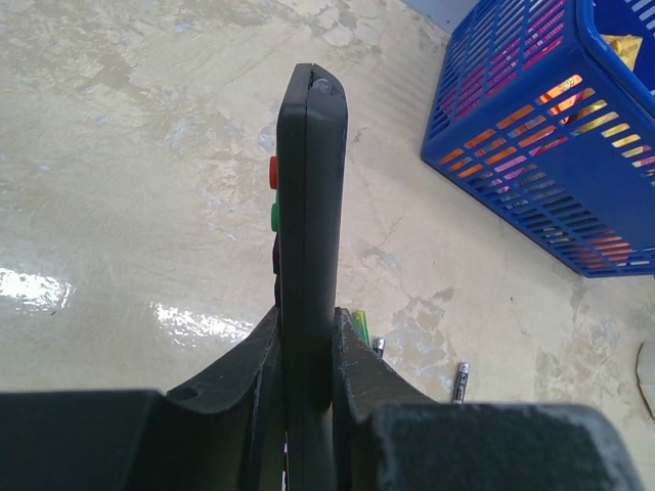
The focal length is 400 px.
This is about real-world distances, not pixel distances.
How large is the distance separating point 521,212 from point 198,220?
375mm

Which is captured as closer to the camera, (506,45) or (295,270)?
(295,270)

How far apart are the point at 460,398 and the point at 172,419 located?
401 mm

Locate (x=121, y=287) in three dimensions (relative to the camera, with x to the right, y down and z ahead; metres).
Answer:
(-0.145, 0.027, 0.270)

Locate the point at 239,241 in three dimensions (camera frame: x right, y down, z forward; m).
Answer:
(-0.076, -0.006, 0.321)

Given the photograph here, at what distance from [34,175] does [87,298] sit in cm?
8.8

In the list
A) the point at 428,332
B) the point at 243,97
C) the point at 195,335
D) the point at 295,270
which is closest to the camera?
the point at 295,270

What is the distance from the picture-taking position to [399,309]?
0.386 m

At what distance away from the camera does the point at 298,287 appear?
0.309 feet

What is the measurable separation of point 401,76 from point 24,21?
36.1cm

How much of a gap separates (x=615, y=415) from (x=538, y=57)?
1.574ft

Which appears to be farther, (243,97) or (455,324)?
(455,324)

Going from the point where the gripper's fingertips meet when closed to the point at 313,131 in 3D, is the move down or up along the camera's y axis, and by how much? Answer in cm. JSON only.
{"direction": "up", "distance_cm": 4.6}

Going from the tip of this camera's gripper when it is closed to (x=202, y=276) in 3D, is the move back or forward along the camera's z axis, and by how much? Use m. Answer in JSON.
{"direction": "forward", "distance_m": 0.151}

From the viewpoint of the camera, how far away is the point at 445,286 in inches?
16.71

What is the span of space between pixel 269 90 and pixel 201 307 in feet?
0.690

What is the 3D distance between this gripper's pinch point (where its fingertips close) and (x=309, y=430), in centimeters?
4.5

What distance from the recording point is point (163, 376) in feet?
0.883

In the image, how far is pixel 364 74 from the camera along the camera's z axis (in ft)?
1.453

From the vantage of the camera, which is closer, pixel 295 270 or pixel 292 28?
pixel 295 270

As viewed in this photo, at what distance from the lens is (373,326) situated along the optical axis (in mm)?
366

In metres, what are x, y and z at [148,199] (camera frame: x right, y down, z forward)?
(-0.136, -0.036, 0.293)

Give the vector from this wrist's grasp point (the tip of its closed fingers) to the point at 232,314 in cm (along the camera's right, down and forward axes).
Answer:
(-6.9, 2.6, 15.6)

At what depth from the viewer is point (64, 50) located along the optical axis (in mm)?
289

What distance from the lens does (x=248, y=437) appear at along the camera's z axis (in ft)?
0.207

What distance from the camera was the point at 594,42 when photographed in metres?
0.260

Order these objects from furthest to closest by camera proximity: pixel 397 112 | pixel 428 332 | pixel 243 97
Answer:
1. pixel 397 112
2. pixel 428 332
3. pixel 243 97
